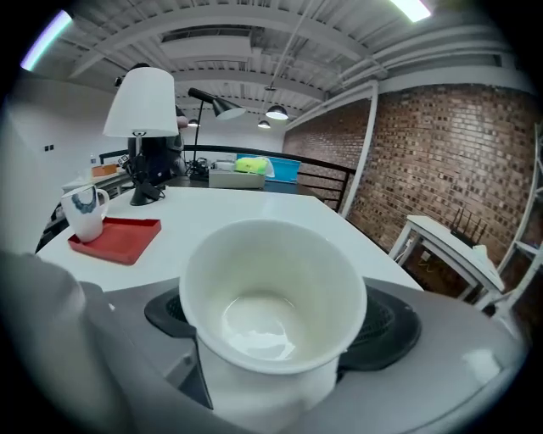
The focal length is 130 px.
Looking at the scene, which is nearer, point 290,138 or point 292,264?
point 292,264

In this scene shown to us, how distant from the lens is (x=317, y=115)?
130.18 inches

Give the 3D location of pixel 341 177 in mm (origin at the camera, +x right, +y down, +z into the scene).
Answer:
(1405, -754, 2436)

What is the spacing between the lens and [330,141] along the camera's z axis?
2.831 m

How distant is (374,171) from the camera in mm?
1722

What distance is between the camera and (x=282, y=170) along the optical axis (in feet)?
2.619

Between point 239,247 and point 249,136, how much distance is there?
5903 millimetres

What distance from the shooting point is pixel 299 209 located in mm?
404

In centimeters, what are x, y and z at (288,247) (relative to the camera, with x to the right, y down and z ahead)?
(1.3, 3.0, 11.0)

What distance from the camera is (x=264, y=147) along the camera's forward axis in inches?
208.90

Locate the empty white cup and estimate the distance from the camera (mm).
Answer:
(272, 292), 119 mm

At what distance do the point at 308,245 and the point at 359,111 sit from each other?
3188 millimetres

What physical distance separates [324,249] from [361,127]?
2938 mm

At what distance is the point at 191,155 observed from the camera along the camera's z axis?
136.76 inches

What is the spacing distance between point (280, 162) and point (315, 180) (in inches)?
102.46

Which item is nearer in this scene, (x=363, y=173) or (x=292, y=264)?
(x=292, y=264)

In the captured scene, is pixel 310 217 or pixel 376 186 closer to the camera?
pixel 310 217

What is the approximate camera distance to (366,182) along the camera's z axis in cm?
189.8
